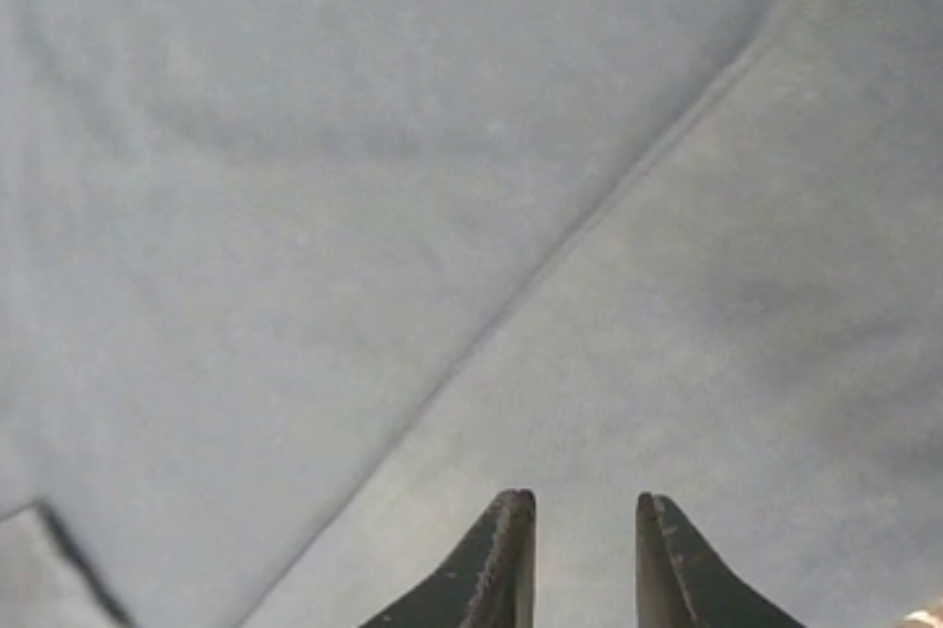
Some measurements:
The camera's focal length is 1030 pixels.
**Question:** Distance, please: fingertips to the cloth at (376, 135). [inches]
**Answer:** 6.4

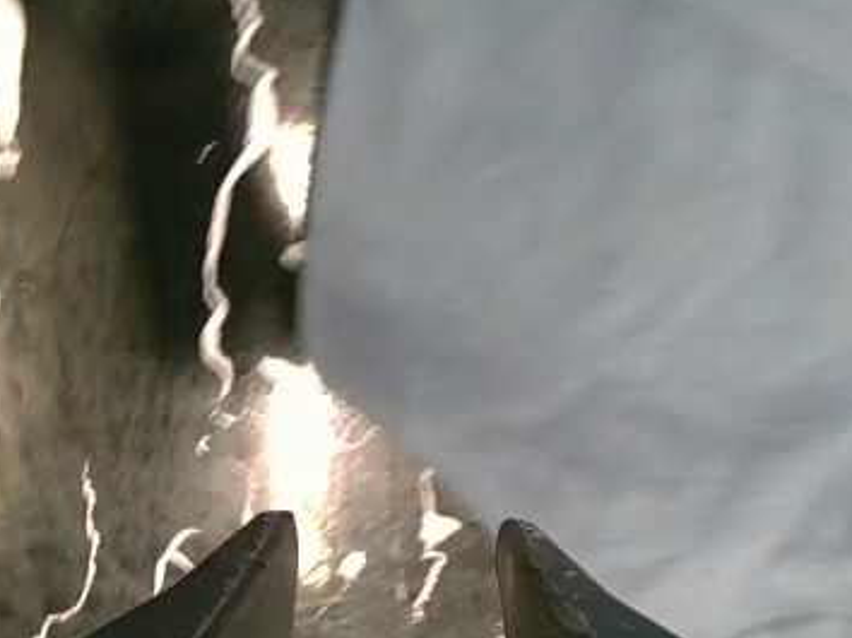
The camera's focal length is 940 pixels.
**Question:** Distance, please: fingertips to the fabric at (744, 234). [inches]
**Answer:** 4.4

